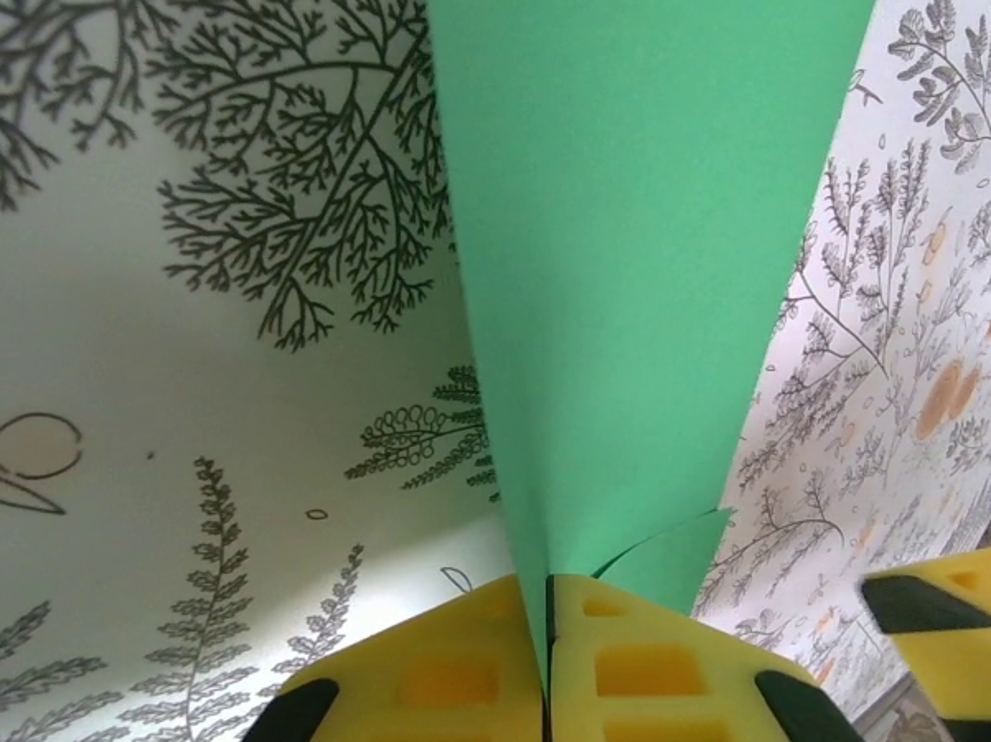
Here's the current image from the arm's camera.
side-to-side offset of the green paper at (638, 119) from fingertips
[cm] right 1.1 centimeters
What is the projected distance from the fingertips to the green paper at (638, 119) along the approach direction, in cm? 1.7 centimeters
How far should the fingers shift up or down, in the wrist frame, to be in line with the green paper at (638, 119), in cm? up 6.5 centimeters
